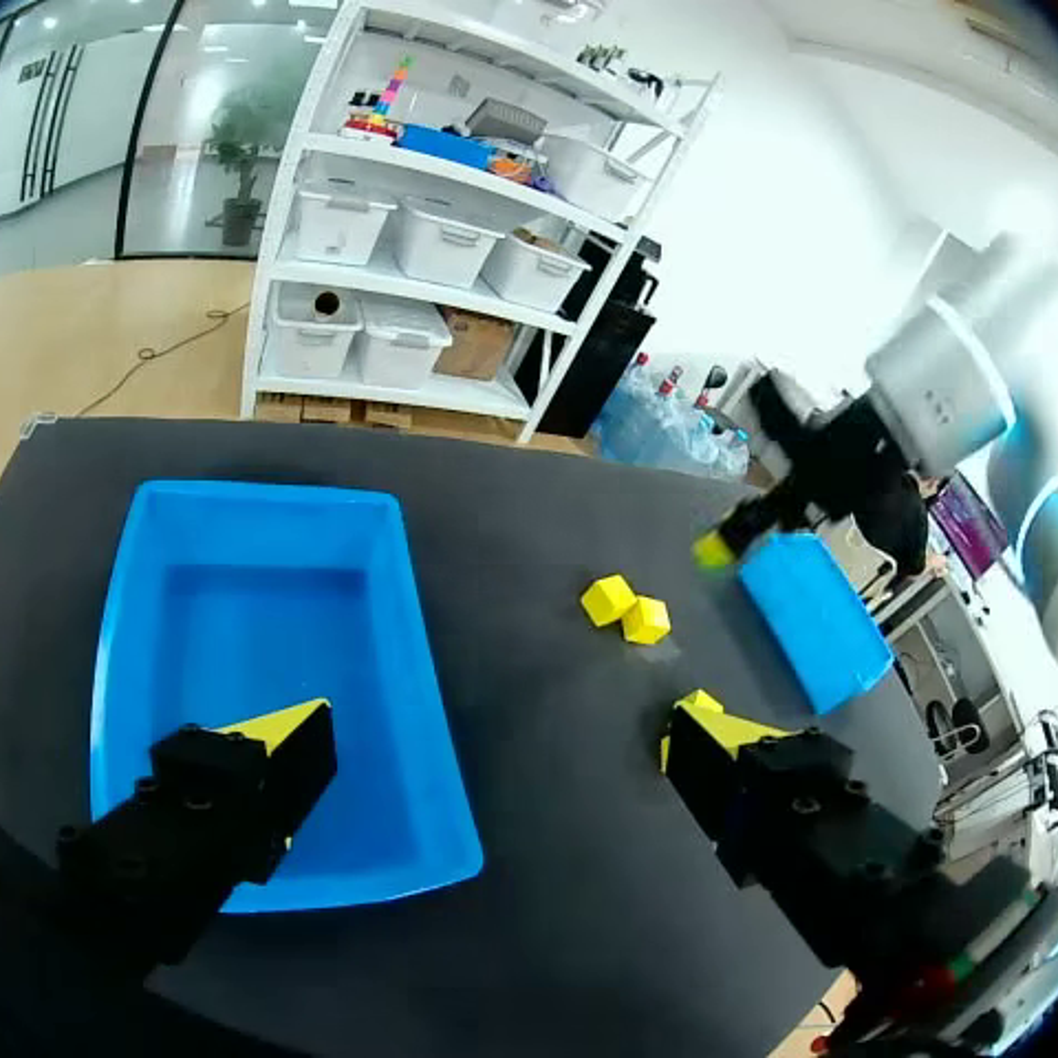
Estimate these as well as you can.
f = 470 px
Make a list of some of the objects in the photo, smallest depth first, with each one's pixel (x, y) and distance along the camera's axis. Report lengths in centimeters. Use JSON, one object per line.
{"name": "large blue plastic tray", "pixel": [228, 602], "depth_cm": 26.5}
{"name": "yellow cube", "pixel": [646, 622], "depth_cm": 37.5}
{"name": "yellow cube", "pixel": [607, 600], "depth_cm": 38.0}
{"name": "large blue plastic tray", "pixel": [836, 651], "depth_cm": 40.7}
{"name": "white plastic storage box", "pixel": [340, 221], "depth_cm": 104.6}
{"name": "white plastic storage box", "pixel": [589, 177], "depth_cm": 111.8}
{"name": "white plastic storage box", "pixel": [444, 241], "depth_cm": 117.8}
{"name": "white plastic storage box", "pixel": [303, 342], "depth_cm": 126.4}
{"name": "white plastic storage box", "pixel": [527, 270], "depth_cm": 133.1}
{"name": "white plastic storage box", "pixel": [402, 342], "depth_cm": 138.7}
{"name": "cardboard box", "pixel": [270, 406], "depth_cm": 139.4}
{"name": "cardboard box", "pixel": [314, 408], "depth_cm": 146.3}
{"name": "cardboard box", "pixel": [378, 413], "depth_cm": 157.1}
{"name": "cardboard box", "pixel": [481, 342], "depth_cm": 164.3}

